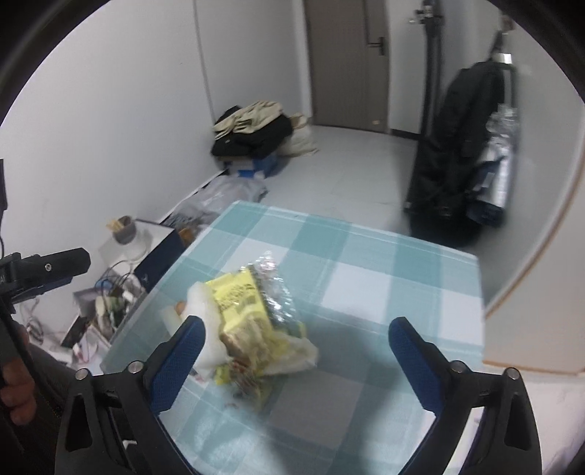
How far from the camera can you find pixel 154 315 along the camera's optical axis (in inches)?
9.72

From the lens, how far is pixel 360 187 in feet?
3.969

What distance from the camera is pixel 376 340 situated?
0.213 metres

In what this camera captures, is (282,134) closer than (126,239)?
No

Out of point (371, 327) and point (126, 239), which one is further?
point (126, 239)

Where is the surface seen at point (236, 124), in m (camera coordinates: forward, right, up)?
(1.016, -0.326, 0.679)

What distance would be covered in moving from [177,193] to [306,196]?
703 millimetres

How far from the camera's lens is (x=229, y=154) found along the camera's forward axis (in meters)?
1.108

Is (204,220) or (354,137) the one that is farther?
(354,137)

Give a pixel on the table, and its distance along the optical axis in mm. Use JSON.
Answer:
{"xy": [366, 255], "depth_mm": 292}

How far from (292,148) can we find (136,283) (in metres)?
1.277

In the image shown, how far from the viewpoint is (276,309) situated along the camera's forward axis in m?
0.213

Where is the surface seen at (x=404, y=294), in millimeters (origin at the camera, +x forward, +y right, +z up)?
(246, 128, -50)

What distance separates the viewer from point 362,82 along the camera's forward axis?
170.2cm

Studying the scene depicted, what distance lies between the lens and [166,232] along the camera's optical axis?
0.773 meters

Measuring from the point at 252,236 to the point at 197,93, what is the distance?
1.146m

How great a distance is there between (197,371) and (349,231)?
27.1 cm

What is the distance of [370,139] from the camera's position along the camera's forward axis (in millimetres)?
1828
